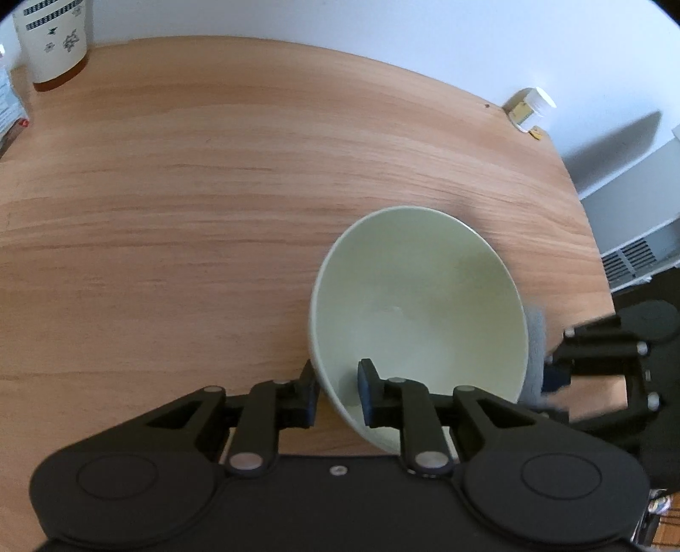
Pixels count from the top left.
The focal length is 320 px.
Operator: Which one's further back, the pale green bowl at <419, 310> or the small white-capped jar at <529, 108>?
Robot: Farther: the small white-capped jar
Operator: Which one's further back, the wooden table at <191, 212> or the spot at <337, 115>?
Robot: Farther: the spot at <337, 115>
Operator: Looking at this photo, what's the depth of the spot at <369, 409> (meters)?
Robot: I'd say 0.093 meters.
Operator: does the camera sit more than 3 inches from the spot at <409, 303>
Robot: Yep.
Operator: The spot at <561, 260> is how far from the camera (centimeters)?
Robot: It's 29.6 centimeters away.
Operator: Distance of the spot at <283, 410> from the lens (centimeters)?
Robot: Close to 9.1 centimeters.
